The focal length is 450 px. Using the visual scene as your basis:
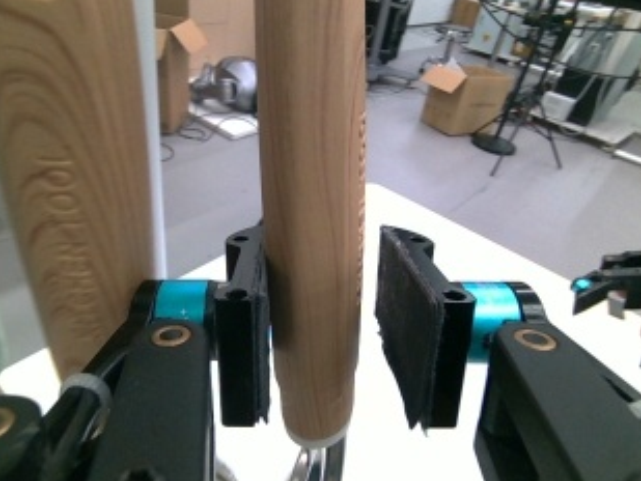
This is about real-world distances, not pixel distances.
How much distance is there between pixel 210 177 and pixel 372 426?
1771mm

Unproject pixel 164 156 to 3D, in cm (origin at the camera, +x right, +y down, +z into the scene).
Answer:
(-76.1, -41.1, 214.1)

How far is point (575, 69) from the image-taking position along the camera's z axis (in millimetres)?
3304

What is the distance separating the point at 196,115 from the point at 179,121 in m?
0.151

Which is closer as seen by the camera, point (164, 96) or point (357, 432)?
point (357, 432)

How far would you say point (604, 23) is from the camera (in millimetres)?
3266

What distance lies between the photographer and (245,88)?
8.461ft

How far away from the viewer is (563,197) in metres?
2.540

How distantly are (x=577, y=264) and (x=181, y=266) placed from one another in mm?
1654

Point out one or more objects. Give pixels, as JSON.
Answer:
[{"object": "light wooden handle", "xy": [312, 202]}]

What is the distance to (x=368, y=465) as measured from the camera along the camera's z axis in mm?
421

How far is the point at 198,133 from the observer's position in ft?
7.927

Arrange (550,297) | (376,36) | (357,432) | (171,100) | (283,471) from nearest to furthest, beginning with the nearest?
(283,471) → (357,432) → (550,297) → (171,100) → (376,36)

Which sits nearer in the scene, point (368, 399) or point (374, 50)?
point (368, 399)

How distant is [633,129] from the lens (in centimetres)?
358.3

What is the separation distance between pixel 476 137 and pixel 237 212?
1.862m

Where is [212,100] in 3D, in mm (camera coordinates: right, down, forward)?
(-652, -843, 2662)

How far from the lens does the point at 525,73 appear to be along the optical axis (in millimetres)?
3118
